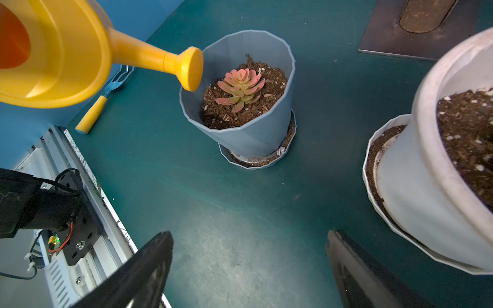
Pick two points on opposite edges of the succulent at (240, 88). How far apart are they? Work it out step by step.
Real size: about 5.4 cm
Endpoints: (224, 79), (258, 100)
Apparent size = sqrt((258 - 224)^2 + (100 - 79)^2) = 40 px
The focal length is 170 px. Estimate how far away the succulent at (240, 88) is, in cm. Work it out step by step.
Depth = focal length * real size / apparent size = 170 * 5.4 / 40 = 23.0 cm
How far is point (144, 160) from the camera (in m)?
0.36
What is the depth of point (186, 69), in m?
0.17
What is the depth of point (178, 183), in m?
0.32
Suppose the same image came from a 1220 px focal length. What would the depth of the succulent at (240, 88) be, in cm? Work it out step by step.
Depth = focal length * real size / apparent size = 1220 * 5.4 / 40 = 164.7 cm
